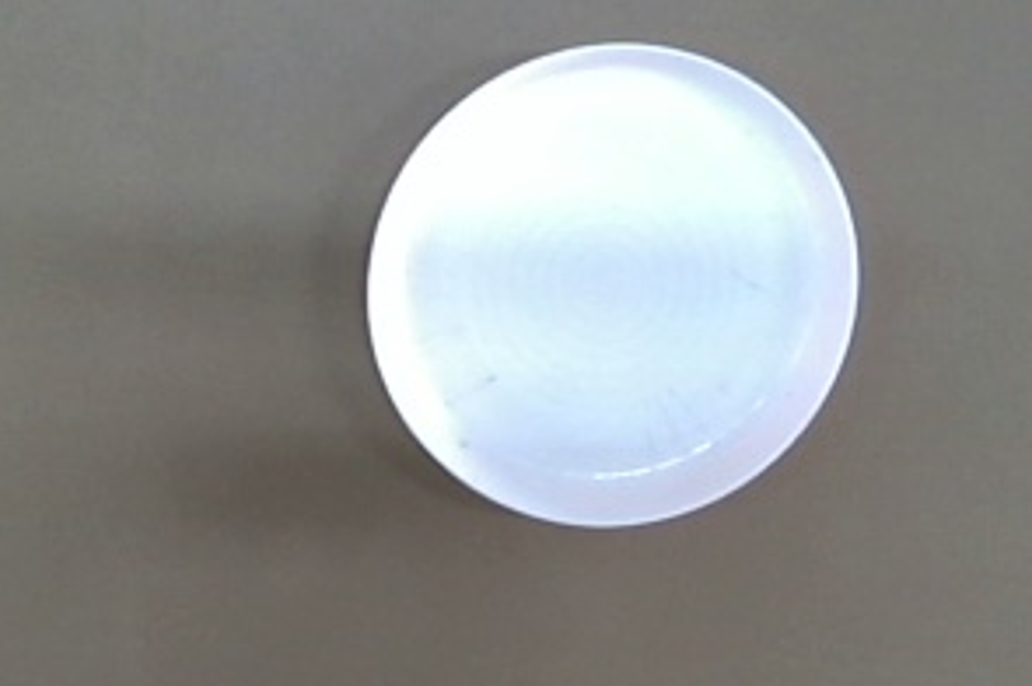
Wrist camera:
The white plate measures 0.185 meters across.
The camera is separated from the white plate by 0.526 meters.
